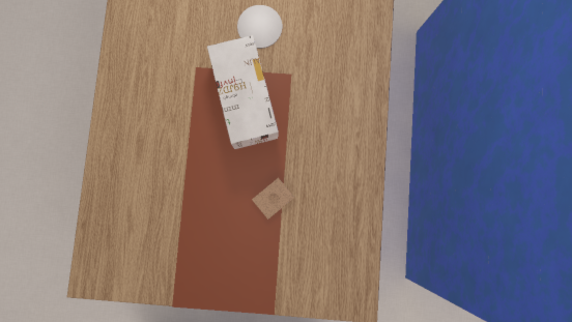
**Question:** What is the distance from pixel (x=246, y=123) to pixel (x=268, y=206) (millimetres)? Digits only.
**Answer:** 172

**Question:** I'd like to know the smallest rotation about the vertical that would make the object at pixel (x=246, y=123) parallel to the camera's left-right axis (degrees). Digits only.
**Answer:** 75

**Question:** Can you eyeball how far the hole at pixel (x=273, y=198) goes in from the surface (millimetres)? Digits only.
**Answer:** 5

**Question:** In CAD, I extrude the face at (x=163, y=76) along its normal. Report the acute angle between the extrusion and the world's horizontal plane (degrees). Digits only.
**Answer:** 90

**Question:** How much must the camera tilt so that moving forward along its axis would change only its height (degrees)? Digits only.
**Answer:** 7

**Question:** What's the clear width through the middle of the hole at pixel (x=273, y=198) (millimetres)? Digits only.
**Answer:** 21

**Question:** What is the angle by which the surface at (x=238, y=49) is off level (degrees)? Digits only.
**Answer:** 0

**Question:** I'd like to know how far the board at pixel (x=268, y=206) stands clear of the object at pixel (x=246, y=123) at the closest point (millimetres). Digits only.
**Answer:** 78

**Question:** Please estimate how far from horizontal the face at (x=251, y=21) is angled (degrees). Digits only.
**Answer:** 0

